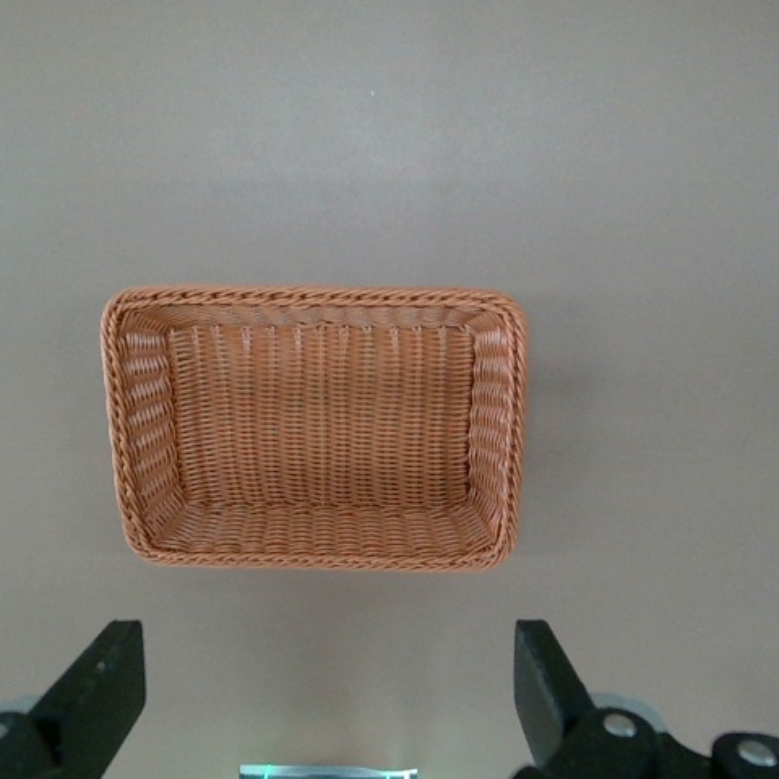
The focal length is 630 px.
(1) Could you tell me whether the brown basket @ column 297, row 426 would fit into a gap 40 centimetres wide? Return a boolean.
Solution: true
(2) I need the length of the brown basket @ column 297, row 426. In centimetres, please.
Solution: 33.7 centimetres
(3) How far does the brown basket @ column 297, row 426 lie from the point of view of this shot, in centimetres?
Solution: 57.7 centimetres
